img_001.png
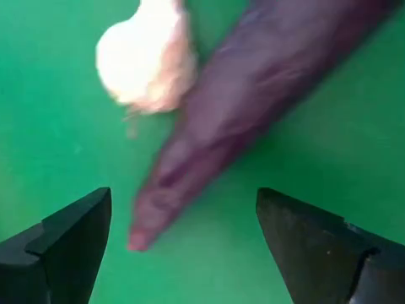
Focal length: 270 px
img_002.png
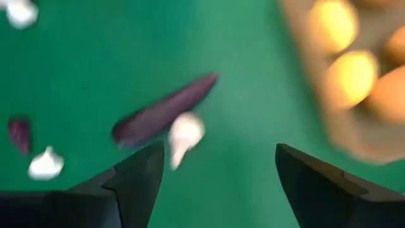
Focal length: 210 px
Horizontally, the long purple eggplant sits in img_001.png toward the right.
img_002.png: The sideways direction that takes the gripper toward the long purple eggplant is left.
